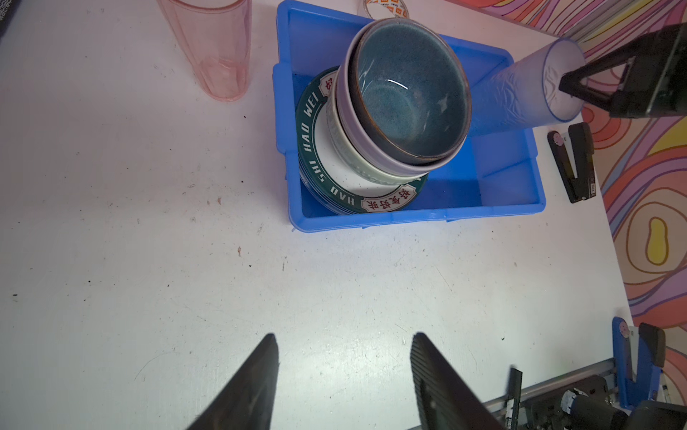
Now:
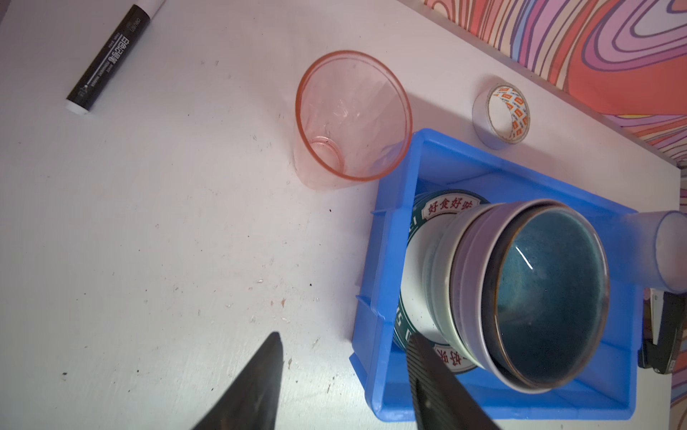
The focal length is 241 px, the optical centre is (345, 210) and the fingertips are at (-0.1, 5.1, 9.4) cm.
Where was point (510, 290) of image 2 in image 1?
[408, 126]
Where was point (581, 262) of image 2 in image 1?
[445, 72]
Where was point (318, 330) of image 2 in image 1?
[260, 219]
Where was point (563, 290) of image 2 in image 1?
[442, 104]
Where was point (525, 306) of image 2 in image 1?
[422, 134]
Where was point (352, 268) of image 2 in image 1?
[277, 161]
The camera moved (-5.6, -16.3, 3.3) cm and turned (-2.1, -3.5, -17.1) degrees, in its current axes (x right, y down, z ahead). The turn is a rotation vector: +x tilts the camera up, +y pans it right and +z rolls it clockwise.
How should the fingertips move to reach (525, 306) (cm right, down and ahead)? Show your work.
In image 1: (422, 134)
Lens distortion: small, but non-square pixels can throw off triangulation
Depth by eye ≈ 25.9 cm
Right of the camera ≈ 19.3 cm
Down from the camera ≈ 9.6 cm
From the fingertips = (right, down, depth) - fingertips = (19.3, 9.6, 25.9) - (-0.1, 5.1, 9.4) = (19.4, 4.5, 16.5) cm
Between the fingers? no
